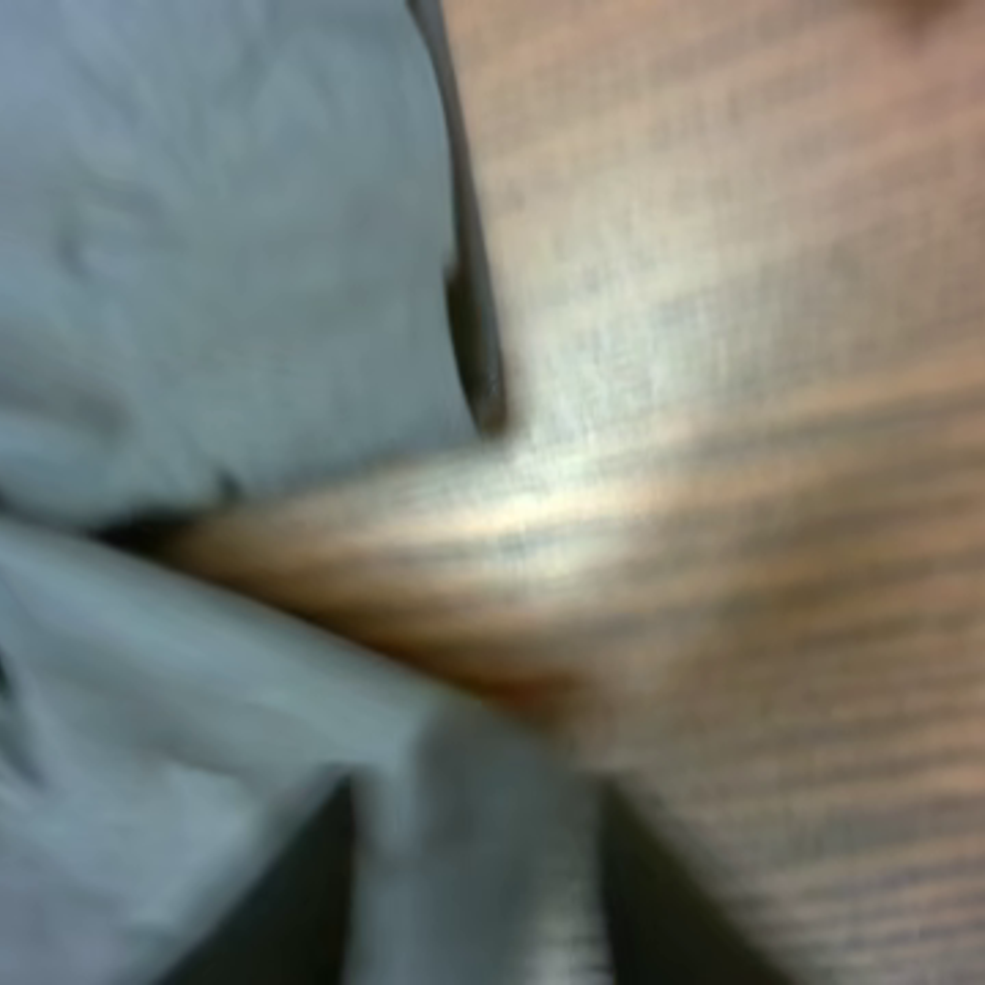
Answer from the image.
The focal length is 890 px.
Which way should you move, and how far in each direction, so you point directly at the grey cloth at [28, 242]? Give it in cm. A rough figure will do.
Answer: About 9 cm left and 4 cm up.
With 9 cm more along my pointing direction, would I still be short of the grey cloth? (Y/N)
Answer: Y
